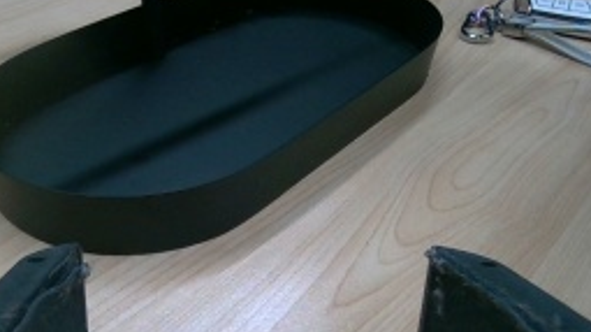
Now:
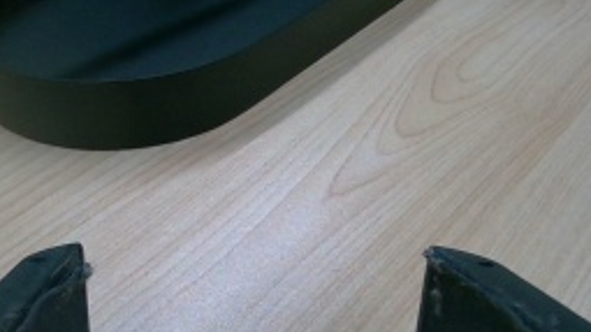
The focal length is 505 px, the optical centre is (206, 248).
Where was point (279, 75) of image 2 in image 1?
[283, 183]
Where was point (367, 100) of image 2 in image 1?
[367, 208]
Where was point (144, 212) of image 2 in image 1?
[154, 321]
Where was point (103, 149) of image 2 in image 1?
[114, 254]
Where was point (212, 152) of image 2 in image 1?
[219, 258]
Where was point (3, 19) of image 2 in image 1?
[22, 120]
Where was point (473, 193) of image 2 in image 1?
hidden
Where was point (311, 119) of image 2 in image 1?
[314, 226]
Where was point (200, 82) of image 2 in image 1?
[210, 195]
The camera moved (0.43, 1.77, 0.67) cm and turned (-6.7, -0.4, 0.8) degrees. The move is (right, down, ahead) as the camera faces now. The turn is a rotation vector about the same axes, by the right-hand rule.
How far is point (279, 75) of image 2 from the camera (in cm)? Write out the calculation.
Same point in image 1: (283, 183)
Lens distortion: small
With the camera's turn undone = (283, 183) rotated by (6.7, 0.4, -0.8) degrees = (287, 121)
Disparity in y = 121 - 75 = 46 px
Pixels from centre = 121 - 248 = -127 px
Depth = (focal length * move down - pixels from centre * move ahead) / disparity = (505 * 1.77 - (-127) * 0.67) / 46 = (893.85 - (-85.09)) / 46 = 978.94 / 46 = 21.3 cm
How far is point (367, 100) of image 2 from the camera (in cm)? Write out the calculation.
Same point in image 1: (367, 208)
Lens distortion: small
With the camera's turn undone = (367, 208) rotated by (6.7, 0.4, -0.8) degrees = (373, 145)
Disparity in y = 145 - 100 = 45 px
Pixels from centre = 145 - 248 = -103 px
Depth = (focal length * move down - pixels from centre * move ahead) / disparity = (505 * 1.77 - (-103) * 0.67) / 45 = (893.85 - (-69.01)) / 45 = 962.86 / 45 = 21.4 cm
